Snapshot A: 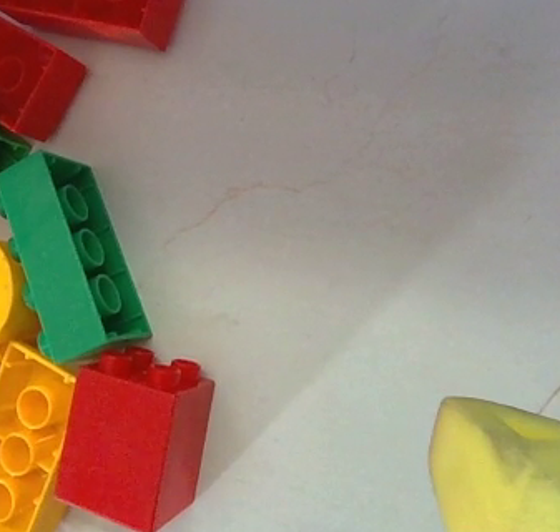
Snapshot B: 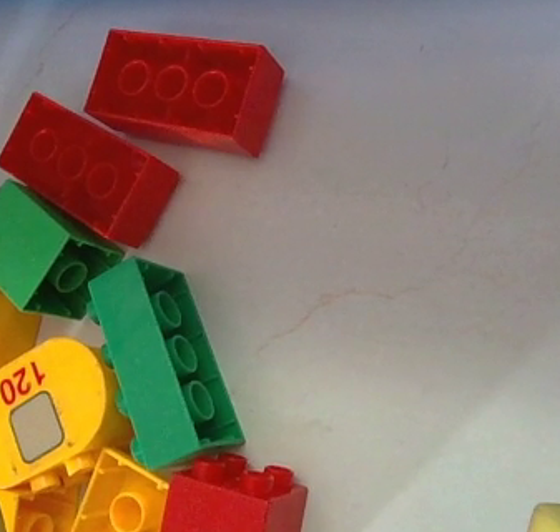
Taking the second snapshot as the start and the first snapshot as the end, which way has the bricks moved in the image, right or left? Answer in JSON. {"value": "left"}
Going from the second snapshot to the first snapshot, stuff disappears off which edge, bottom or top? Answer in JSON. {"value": "top"}
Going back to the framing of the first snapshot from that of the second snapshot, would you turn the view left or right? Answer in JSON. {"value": "right"}
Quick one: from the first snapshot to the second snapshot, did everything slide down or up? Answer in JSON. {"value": "down"}
